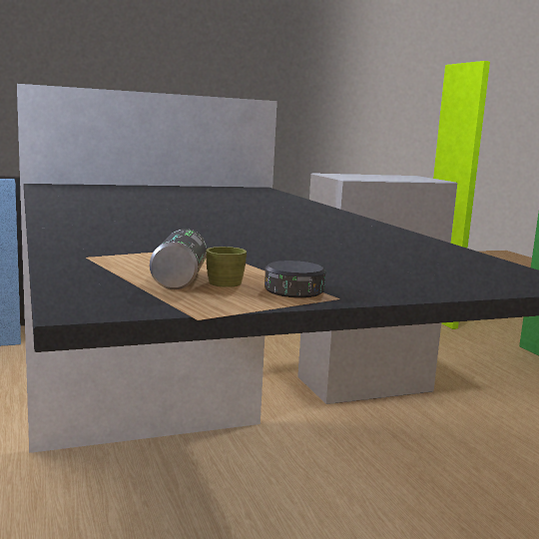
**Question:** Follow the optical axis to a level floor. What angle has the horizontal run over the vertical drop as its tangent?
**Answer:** 77 deg

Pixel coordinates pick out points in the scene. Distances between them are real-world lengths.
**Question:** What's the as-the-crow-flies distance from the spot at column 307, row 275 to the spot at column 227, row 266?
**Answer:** 116 mm

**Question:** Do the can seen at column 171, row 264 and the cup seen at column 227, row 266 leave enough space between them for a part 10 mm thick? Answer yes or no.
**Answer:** No

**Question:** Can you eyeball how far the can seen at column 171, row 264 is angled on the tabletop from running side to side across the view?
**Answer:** 89 deg

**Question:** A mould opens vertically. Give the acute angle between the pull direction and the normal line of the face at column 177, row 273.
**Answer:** 90 deg

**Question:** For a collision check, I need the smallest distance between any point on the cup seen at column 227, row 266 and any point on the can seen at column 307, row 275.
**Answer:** 31 mm

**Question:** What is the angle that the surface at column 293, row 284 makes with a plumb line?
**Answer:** 0 deg

